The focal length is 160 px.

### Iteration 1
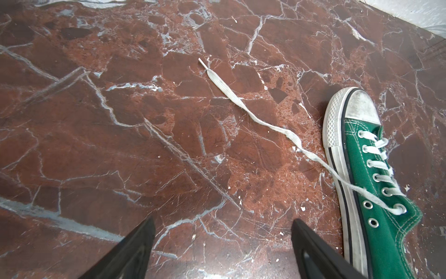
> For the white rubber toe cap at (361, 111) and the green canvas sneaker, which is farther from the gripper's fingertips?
white rubber toe cap

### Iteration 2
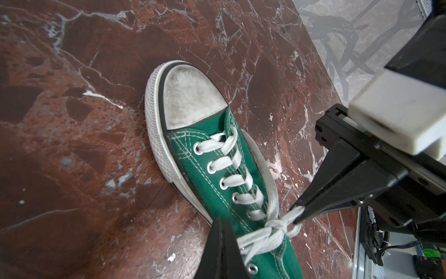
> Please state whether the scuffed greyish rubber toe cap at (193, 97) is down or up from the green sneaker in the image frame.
up
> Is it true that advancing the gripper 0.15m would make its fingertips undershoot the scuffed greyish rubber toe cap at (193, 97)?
No.
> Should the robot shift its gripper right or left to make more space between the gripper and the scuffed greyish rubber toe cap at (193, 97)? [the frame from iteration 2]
right
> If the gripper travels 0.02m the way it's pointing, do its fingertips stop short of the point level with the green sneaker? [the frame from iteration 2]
Yes.
